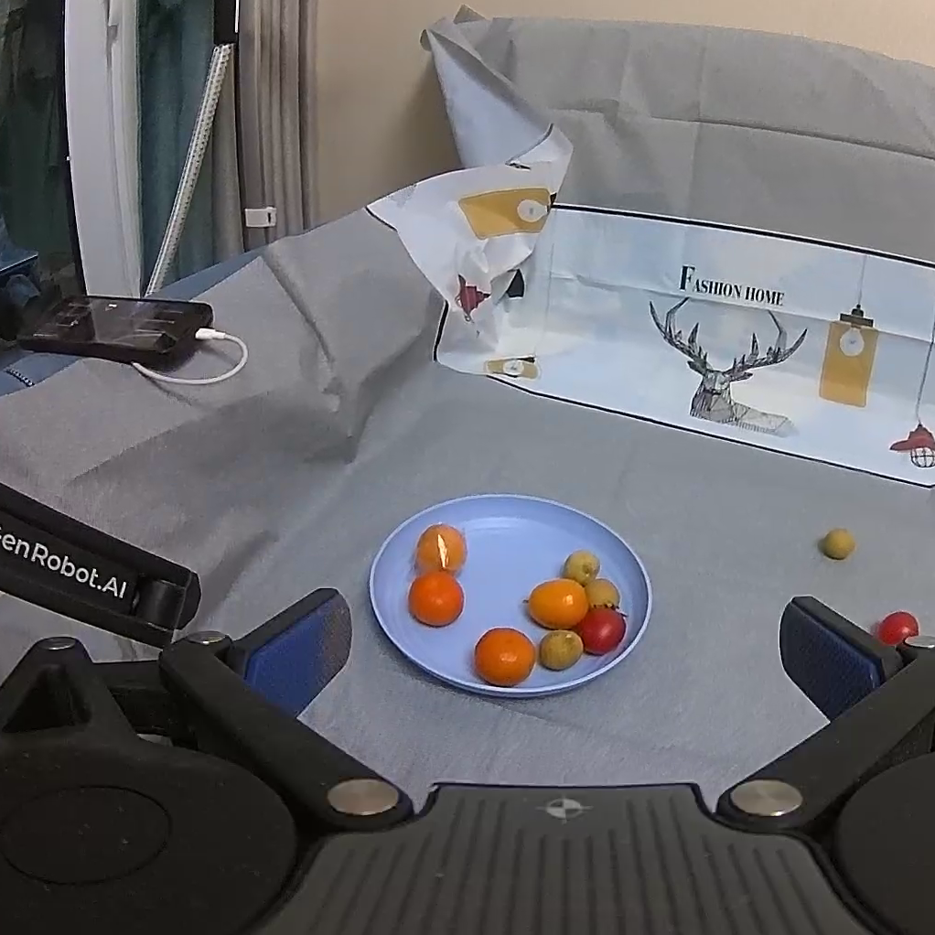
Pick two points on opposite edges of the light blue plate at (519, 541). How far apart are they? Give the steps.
Physical size ~ 19.5 cm
Opposite edges: (370, 595), (650, 595)
Size in pixels = 650 - 370 = 280 px
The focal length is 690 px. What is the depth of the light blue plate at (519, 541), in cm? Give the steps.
Distance = focal length * physical size / size in pixels = 690 * 19.5 / 280 = 48.1 cm
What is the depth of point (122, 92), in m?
0.853
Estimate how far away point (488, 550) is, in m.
0.517
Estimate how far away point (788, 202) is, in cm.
73.4
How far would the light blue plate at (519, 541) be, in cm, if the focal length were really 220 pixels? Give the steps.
Distance = focal length * physical size / size in pixels = 220 * 19.5 / 280 = 15.3 cm
